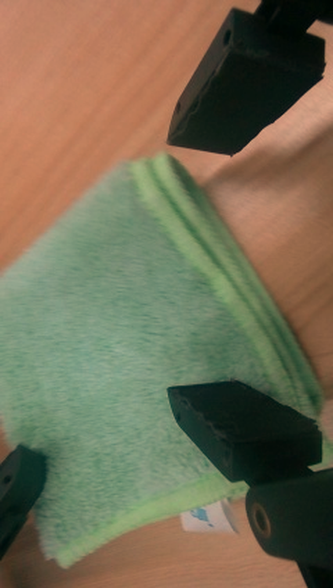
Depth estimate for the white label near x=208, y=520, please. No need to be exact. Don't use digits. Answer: five inches
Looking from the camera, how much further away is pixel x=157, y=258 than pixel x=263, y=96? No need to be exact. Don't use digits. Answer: one inch
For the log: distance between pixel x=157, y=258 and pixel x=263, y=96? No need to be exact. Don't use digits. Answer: two inches
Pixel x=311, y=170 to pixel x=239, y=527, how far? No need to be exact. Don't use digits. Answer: six inches
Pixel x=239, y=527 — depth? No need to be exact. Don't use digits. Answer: five inches
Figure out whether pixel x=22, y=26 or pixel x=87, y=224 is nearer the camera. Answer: pixel x=87, y=224
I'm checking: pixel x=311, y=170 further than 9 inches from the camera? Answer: no
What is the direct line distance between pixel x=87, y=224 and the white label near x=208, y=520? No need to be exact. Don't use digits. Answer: five inches
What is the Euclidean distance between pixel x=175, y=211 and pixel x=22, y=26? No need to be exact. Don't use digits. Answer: six inches
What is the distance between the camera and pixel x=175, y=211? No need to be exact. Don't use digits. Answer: four inches
